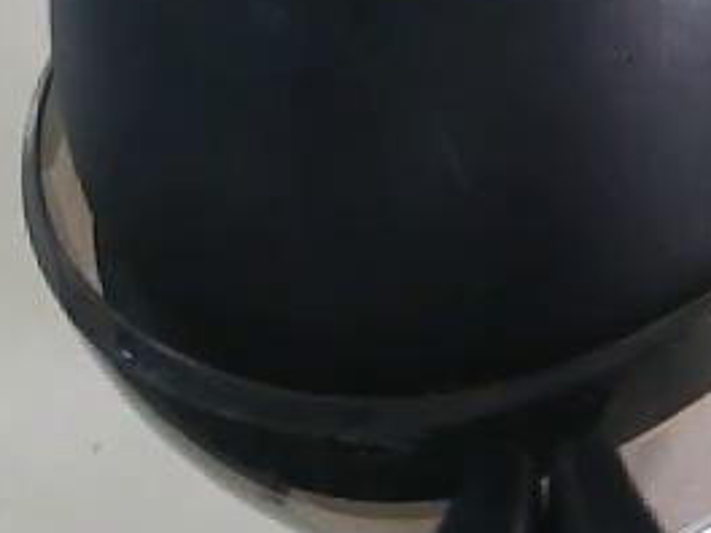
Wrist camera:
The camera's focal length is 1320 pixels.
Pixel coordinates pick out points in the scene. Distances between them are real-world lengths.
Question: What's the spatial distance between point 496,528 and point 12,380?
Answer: Approximately 65.8 cm.

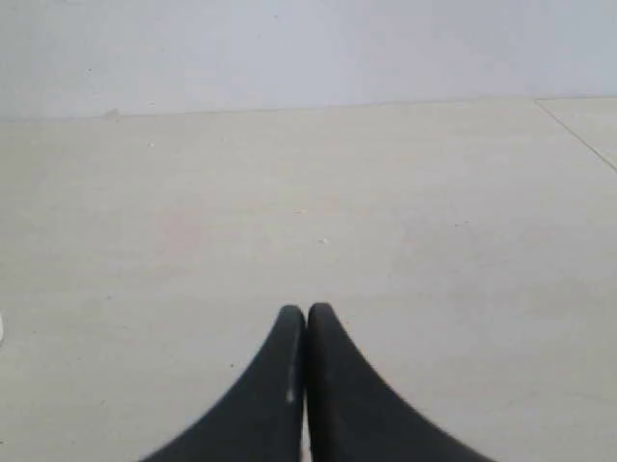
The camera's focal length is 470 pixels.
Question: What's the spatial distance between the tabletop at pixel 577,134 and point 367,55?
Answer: Approximately 28.5 cm.

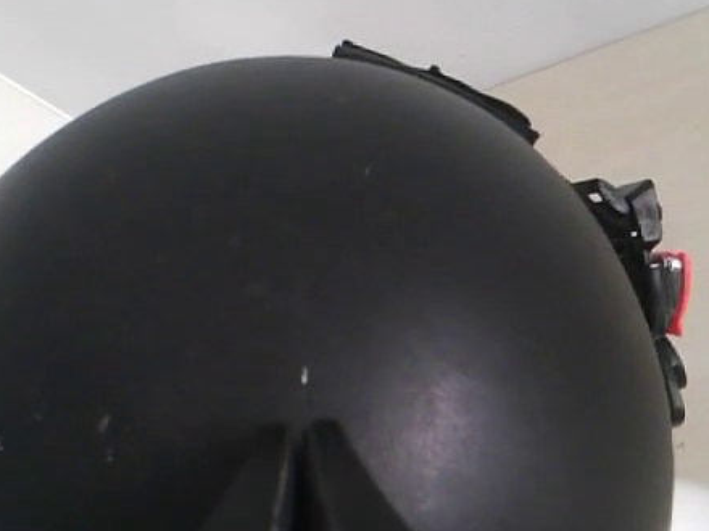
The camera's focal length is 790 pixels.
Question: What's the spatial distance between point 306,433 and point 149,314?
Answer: Approximately 2.7 cm.

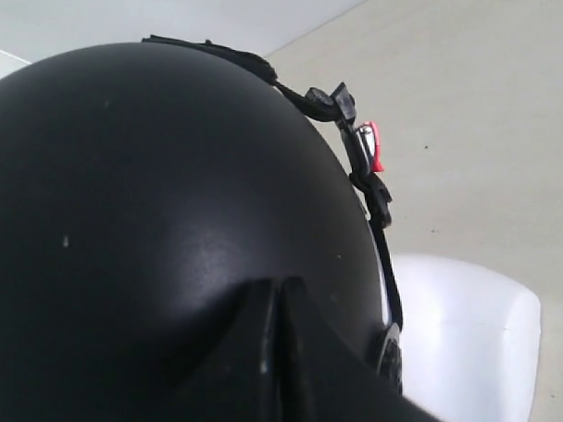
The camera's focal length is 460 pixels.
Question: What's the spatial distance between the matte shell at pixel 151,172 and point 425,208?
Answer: Approximately 40.3 cm.

